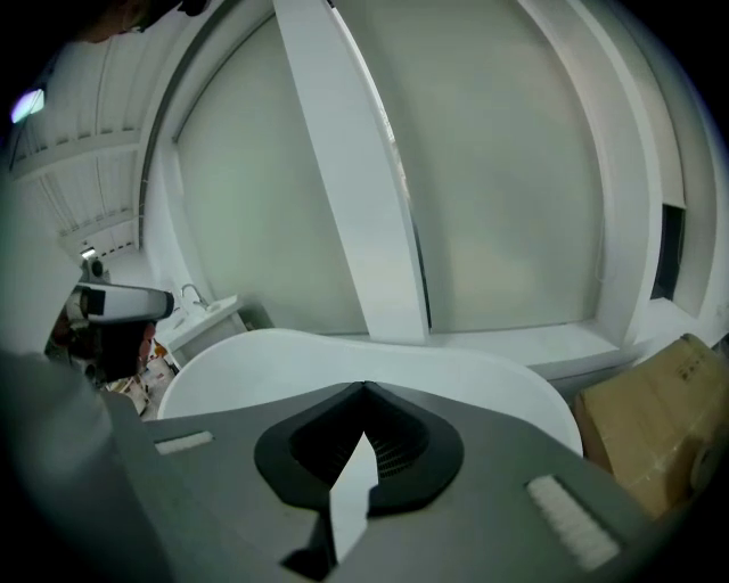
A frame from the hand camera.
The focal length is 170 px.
the tub at 342,355 z distance from camera: 70 cm
depth of pixel 418,156: 49 cm
estimated depth of pixel 404,287: 54 cm
